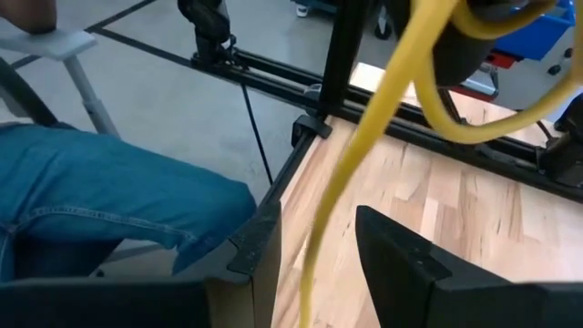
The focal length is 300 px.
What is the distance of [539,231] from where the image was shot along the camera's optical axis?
39.8 centimetres

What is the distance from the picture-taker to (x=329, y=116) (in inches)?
20.16

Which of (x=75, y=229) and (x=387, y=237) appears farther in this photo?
(x=75, y=229)

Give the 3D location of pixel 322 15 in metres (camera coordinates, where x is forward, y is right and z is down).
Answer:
(2.394, 0.239, -1.217)

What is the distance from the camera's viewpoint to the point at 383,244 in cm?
8.0

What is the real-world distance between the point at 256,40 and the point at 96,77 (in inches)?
40.95

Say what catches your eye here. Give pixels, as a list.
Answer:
- yellow cord (353, 150)

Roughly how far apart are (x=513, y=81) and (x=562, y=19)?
0.666 metres

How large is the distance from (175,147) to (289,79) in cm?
104.9

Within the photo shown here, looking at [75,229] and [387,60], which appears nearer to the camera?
[75,229]

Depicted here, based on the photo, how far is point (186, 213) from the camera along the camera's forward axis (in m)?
0.508

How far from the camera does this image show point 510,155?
46.8 centimetres

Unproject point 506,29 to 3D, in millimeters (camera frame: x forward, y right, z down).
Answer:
(78, 57, -36)

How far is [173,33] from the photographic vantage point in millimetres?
2098

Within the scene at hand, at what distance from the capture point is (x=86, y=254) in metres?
0.603

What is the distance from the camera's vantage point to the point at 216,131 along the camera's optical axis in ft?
4.996

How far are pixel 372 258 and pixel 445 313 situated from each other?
3.5 cm

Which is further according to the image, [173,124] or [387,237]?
[173,124]
